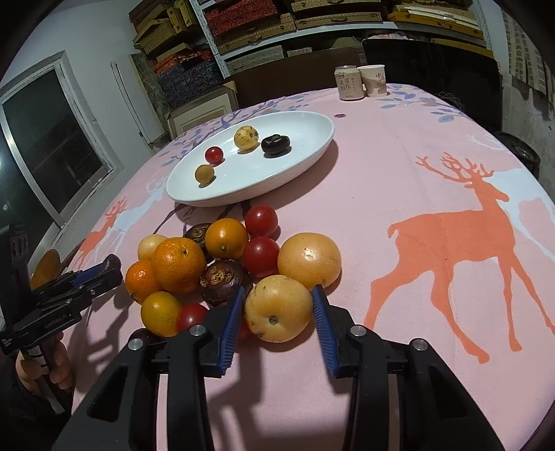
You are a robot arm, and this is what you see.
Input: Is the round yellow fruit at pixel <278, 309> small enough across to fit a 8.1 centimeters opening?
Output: Yes
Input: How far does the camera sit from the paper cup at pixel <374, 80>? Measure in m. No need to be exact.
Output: Roughly 0.37 meters.
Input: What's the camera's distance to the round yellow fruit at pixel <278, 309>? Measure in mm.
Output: Roughly 110 millimeters.
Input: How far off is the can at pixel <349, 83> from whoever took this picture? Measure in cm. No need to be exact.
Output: Around 39 centimeters.
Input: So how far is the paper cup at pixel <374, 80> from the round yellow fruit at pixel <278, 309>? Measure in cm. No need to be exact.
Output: 54 centimeters
